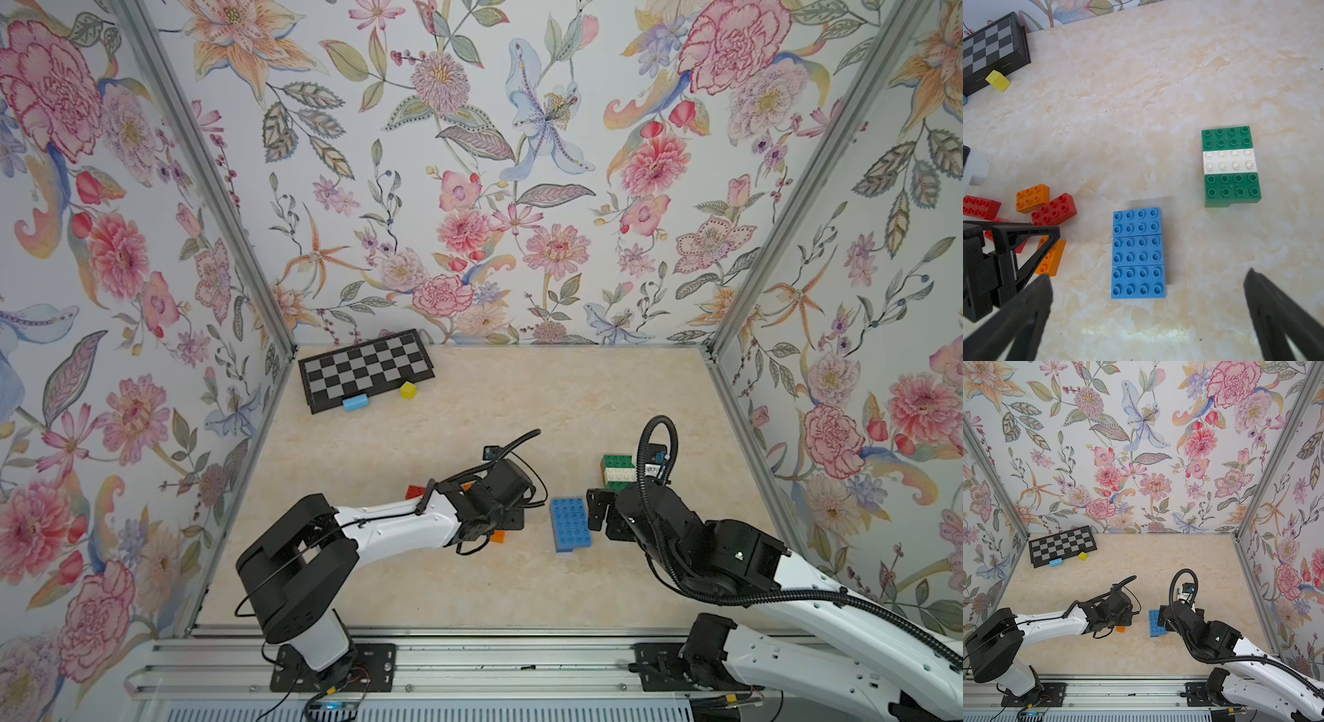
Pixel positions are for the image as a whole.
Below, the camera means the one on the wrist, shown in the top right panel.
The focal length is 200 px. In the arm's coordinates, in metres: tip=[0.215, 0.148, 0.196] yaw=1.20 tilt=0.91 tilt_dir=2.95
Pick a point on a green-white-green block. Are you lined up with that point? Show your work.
Green-white-green block: at (1231, 165)
Going straight down, the gripper lands at: (1184, 279)
Offset right in the picture: about 0.072 m
Offset up in the picture: about 0.128 m
Picture right, in the arm's axes = (cos(yaw), sin(yaw)) = (cos(1.20), sin(1.20)) = (0.362, 0.932)
Picture up, in the arm's axes = (-sin(yaw), cos(yaw)) = (-0.932, 0.362)
Move = offset right * picture right + offset up * picture up = 0.072 * (0.362, 0.932) + 0.128 * (-0.932, 0.362) = (-0.093, 0.113) m
New position = tip + move = (0.215, 0.148) + (-0.093, 0.113) = (0.122, 0.261) m
Distance to move = sqrt((-0.093)^2 + 0.113^2) = 0.146 m
Lined up (within 0.02 m)? 0.146 >= 0.02, so no
